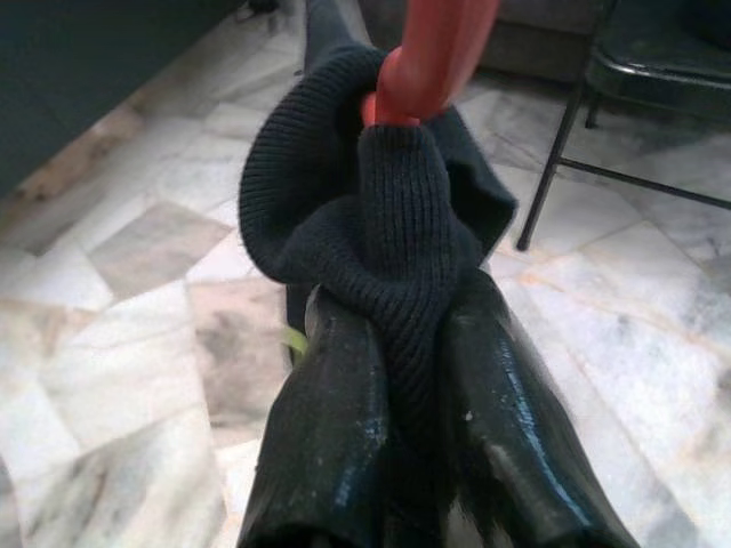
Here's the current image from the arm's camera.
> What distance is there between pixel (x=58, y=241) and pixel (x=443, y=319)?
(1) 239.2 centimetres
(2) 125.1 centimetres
(2)
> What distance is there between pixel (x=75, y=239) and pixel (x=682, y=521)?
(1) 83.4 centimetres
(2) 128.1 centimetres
(2)
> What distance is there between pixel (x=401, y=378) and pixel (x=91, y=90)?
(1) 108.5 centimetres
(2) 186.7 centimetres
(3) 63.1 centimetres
(1)
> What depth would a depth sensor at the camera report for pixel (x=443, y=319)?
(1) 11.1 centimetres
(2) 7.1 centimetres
(2)
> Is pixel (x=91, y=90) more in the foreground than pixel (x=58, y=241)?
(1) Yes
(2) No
(1)
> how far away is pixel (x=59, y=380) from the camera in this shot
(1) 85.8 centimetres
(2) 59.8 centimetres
(1)
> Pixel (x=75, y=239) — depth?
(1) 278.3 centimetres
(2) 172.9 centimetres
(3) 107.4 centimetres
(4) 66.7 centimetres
(3)
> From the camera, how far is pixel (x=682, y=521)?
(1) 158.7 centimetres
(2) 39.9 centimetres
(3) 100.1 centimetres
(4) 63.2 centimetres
(4)
